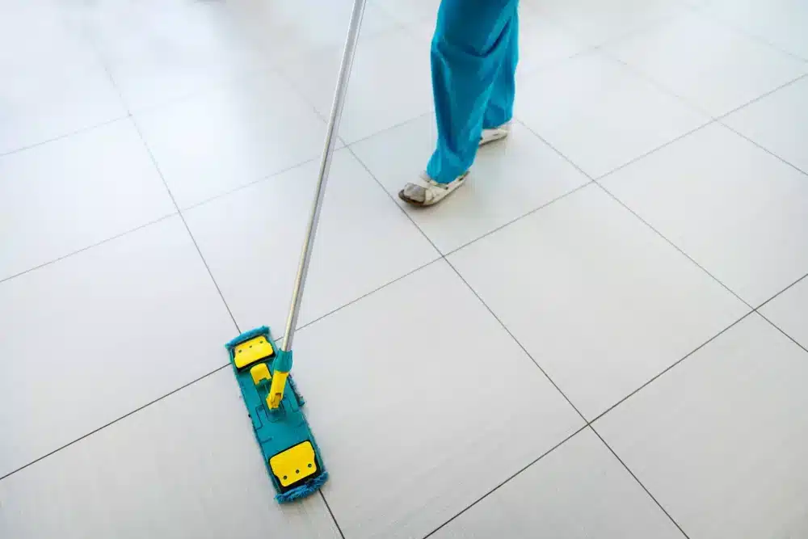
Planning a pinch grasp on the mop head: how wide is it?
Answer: 0.1 metres
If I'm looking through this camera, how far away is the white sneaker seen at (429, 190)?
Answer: 1.7 metres
